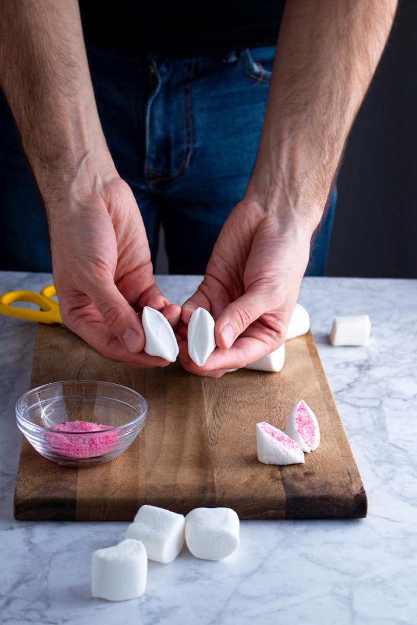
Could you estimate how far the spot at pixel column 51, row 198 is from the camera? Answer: 96.1 centimeters
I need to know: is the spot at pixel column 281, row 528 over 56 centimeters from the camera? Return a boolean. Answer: true
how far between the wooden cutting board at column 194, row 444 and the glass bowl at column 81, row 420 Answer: 9.9 centimeters
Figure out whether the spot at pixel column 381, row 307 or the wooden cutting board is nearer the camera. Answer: the wooden cutting board
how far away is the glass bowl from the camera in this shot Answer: 84.8 centimeters
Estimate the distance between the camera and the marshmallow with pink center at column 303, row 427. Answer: 82.1 centimeters
